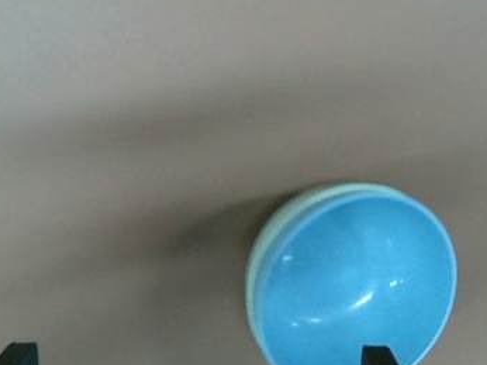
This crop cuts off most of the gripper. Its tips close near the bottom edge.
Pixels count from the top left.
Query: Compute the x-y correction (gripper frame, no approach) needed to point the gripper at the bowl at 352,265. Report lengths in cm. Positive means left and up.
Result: [-9.0, -3.5]
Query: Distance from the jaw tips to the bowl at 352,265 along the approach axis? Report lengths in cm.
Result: 21.0
